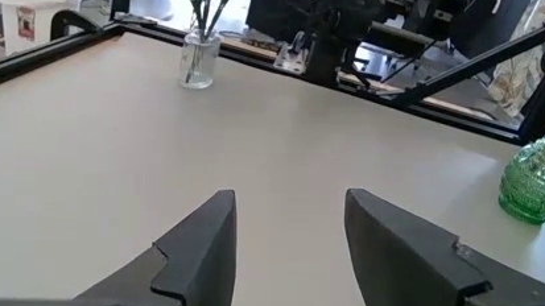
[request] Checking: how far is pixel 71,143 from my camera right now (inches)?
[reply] The depth is 15.6 inches.
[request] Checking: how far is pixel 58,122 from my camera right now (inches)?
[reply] The depth is 16.5 inches.
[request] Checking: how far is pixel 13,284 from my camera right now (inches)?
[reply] The depth is 10.0 inches.
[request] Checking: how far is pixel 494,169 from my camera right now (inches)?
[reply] The depth is 24.5 inches.
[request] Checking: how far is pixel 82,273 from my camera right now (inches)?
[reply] The depth is 10.8 inches.
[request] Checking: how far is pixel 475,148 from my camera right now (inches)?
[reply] The depth is 26.7 inches.
